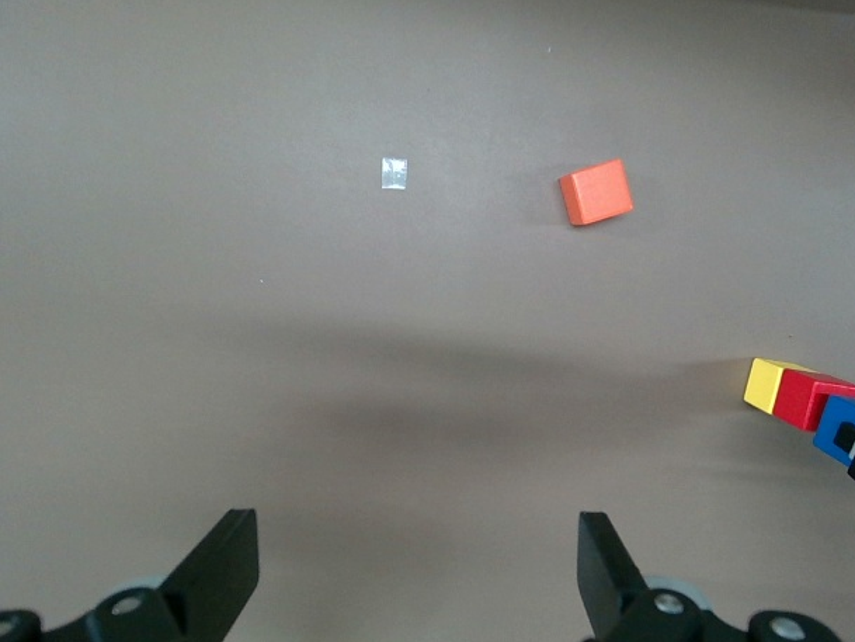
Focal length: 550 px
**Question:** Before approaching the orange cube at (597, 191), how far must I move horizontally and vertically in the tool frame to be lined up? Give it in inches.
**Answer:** 5.7in to the right and 5.9in up

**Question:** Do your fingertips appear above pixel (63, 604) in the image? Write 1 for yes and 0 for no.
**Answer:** 1

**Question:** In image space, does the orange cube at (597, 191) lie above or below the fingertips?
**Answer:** above

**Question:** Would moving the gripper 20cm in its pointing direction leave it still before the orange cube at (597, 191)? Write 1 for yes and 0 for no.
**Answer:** 1

